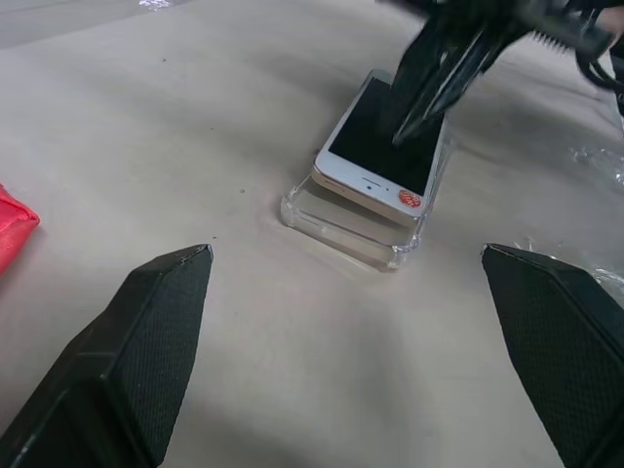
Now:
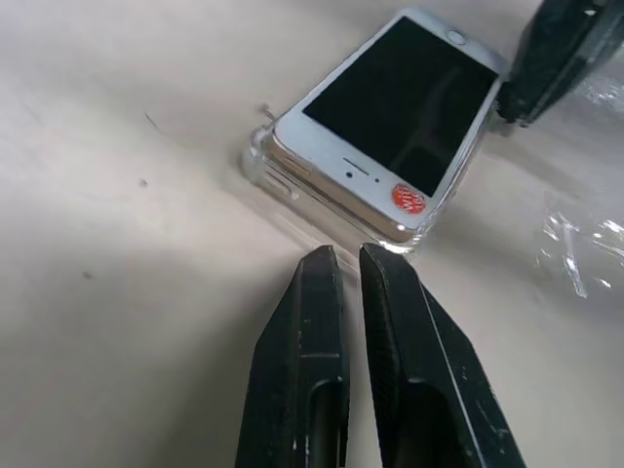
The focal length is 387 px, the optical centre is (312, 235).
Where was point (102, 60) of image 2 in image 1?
[214, 113]
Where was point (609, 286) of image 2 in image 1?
hidden
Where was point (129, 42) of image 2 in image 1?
[229, 102]
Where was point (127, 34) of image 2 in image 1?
[228, 97]
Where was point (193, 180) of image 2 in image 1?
[271, 189]
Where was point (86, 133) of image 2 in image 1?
[206, 156]
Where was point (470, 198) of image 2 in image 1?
[462, 215]
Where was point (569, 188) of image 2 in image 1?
[544, 215]
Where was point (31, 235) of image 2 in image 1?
[178, 211]
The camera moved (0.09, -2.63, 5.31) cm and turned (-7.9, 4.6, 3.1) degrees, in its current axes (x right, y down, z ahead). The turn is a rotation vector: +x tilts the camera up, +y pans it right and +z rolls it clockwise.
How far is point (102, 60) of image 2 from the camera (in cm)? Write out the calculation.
Same point in image 1: (214, 113)
Lens distortion: small
Corrected for the turn = (214, 113) rotated by (7.9, -4.6, -3.1) degrees = (165, 54)
Shift in x = 165 - 102 = 63 px
Pixels from centre = 165 - 312 = -147 px
Depth = (focal length * move right - pixels from centre * move ahead) / shift = (387 * 0.09 - (-147) * 5.31) / 63 = (34.83 - (-780.57)) / 63 = 815.4 / 63 = 12.9 cm
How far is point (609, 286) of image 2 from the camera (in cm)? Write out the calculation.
Same point in image 1: hidden, so can't triangulate
Depth: about 12.6 cm
